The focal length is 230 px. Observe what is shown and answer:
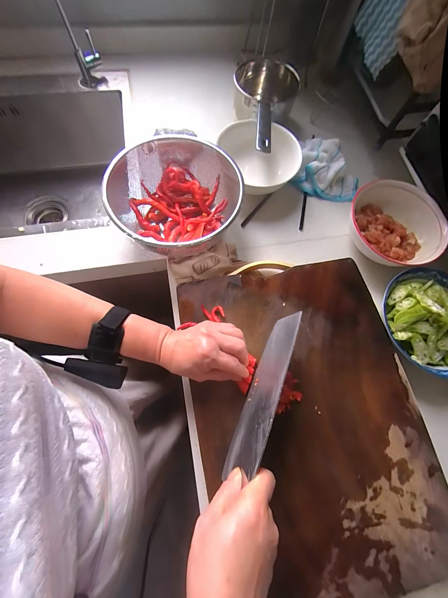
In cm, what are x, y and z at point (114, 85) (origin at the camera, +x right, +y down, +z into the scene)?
(-25.0, -48.5, 53.2)

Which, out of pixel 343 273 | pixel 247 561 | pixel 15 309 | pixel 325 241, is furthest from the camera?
pixel 325 241

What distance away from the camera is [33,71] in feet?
1.665

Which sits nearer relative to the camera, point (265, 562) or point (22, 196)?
point (265, 562)

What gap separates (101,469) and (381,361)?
39.5cm

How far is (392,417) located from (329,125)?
60.1cm

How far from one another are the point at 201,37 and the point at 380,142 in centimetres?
48.1

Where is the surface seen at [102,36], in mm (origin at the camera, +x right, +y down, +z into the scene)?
(-264, -567, 506)

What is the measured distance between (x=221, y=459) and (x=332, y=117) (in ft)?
2.293

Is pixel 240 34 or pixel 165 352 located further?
pixel 240 34

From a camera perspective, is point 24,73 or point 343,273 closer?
point 343,273

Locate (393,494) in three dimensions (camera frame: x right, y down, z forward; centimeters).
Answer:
(22.1, 25.5, 30.9)

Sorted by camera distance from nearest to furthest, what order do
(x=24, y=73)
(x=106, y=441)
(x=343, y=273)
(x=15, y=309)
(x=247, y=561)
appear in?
(x=247, y=561) < (x=15, y=309) < (x=106, y=441) < (x=343, y=273) < (x=24, y=73)

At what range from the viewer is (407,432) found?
332 millimetres

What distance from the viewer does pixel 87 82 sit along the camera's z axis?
0.527 meters

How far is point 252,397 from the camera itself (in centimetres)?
29.6

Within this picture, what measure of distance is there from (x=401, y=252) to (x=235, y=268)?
30.5 cm

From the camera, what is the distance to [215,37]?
21.69 inches

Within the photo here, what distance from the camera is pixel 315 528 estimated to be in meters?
0.290

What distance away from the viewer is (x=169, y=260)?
0.410 meters

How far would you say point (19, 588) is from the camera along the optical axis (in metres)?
0.125

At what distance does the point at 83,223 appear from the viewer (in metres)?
0.429

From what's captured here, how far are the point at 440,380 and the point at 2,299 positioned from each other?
0.625m
